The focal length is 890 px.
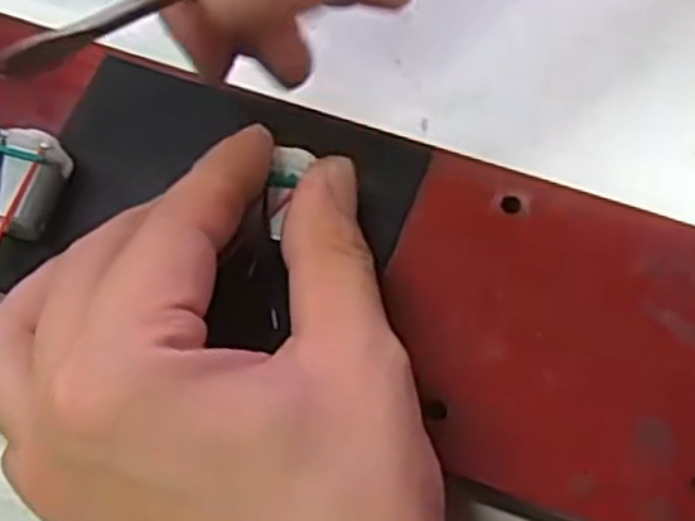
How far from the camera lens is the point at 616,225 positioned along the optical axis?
23.7 centimetres

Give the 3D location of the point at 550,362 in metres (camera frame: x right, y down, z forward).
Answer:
(0.052, 0.026, 0.225)

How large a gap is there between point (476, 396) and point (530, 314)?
0.03 metres

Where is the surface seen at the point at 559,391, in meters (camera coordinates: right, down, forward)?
(0.053, 0.033, 0.222)

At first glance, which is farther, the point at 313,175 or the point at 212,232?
the point at 313,175

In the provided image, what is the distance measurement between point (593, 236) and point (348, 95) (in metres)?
0.09

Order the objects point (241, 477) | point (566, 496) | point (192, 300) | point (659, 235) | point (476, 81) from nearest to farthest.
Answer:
point (241, 477) → point (192, 300) → point (566, 496) → point (659, 235) → point (476, 81)

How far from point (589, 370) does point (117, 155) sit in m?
0.14

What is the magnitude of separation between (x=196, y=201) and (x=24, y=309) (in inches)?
1.99

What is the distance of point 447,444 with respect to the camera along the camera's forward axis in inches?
8.53

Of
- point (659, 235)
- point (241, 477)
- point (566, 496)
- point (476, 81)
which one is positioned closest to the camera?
point (241, 477)

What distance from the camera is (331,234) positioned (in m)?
0.21

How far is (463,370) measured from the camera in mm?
225

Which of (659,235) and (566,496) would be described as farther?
(659,235)

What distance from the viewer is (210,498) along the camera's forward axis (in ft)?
0.51

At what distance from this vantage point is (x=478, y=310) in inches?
9.06

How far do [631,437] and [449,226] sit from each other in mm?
71

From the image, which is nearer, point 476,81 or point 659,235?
point 659,235

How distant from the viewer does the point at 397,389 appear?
18.2cm

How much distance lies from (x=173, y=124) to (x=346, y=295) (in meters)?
0.08

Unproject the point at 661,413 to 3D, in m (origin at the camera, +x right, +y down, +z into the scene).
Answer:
(0.078, 0.038, 0.218)

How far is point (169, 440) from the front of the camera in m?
0.16

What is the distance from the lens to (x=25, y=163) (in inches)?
9.29
